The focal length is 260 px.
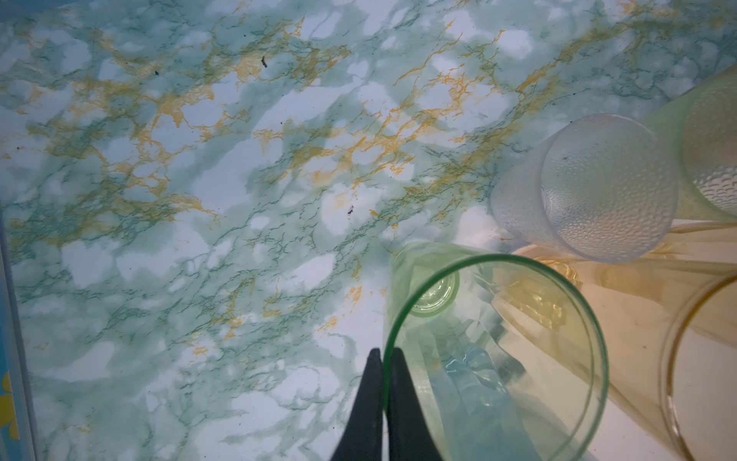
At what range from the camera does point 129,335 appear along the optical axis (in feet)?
0.773

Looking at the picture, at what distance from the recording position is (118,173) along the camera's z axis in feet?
0.788

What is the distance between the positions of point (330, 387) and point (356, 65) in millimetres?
282

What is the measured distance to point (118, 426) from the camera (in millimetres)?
233

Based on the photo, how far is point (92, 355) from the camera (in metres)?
0.235

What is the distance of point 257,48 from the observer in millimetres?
245

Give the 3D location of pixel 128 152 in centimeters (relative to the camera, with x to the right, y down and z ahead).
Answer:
(-23.6, -5.6, 24.1)

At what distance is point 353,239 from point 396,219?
0.143ft

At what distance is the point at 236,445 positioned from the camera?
9.15 inches

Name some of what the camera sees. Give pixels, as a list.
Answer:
- tall green glass [499, 359]

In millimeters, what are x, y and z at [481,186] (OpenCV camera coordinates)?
(94, -26, 242)

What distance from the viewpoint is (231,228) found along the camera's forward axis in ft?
0.786

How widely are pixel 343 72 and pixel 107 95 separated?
224mm

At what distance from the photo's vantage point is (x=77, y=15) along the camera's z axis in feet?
0.805

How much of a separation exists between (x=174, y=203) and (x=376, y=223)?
0.190 m
